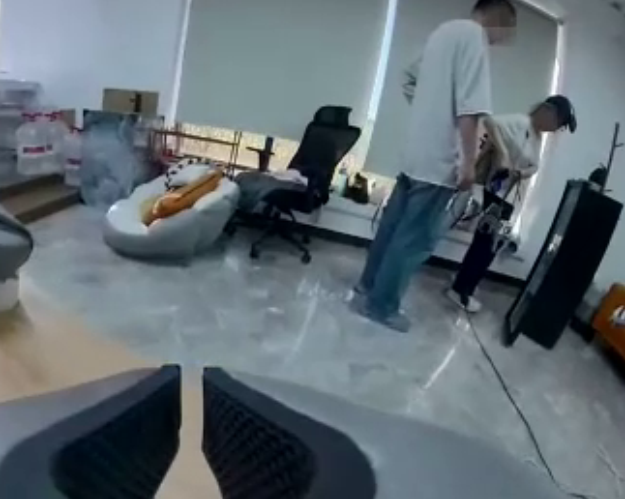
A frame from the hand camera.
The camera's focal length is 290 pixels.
Operator: For this image, determine the depth of pixel x=343, y=124.
Robot: Roughly 2.14 metres
Operator: Is it pixel x=416, y=416 or pixel x=22, y=66 that's closer to the camera?
Robot: Pixel x=416, y=416
Operator: Distance of pixel x=287, y=287 from the lens?
Robot: Roughly 1.75 metres
